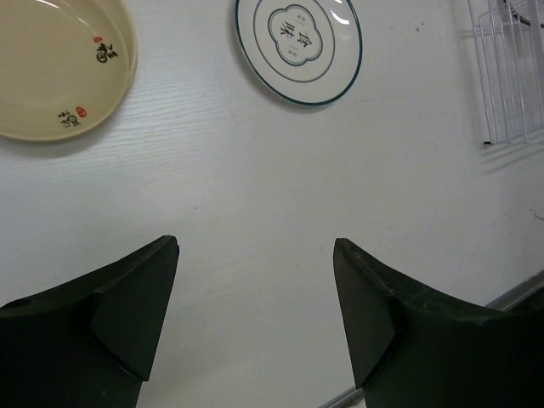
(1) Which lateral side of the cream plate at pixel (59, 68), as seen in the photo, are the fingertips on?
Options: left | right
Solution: right
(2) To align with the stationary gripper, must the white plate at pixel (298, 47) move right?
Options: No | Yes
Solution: No
